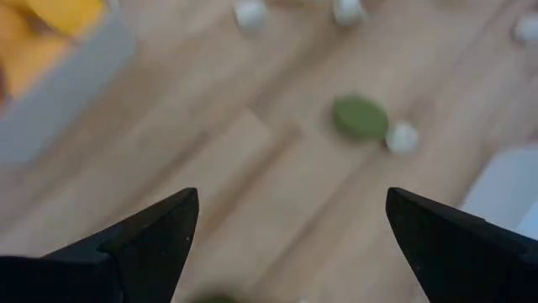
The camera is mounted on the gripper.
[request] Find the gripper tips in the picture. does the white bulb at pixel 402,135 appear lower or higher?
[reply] higher
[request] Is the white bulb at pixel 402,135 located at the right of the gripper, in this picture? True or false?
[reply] true
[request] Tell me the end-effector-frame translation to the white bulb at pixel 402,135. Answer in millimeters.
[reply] 132 millimeters right, 27 millimeters down, 188 millimeters forward
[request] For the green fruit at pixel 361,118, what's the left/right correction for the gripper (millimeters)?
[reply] 80 millimeters right
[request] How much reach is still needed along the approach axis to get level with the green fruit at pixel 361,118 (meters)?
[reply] 0.172 meters
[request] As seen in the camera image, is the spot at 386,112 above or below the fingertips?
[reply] above
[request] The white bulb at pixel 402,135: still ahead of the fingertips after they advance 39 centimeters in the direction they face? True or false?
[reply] false
